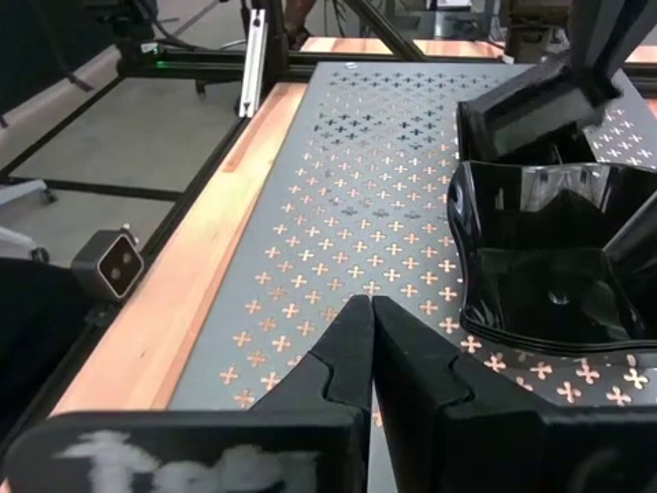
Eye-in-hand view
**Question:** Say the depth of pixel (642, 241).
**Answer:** 0.172 metres

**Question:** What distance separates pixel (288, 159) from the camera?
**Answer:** 0.262 metres

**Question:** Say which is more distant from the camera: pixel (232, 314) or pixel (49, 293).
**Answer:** Pixel (49, 293)

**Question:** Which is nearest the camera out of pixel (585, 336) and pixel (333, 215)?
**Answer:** Pixel (585, 336)

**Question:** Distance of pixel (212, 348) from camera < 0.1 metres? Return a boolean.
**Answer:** False

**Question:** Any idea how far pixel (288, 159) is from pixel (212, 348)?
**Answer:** 0.129 metres

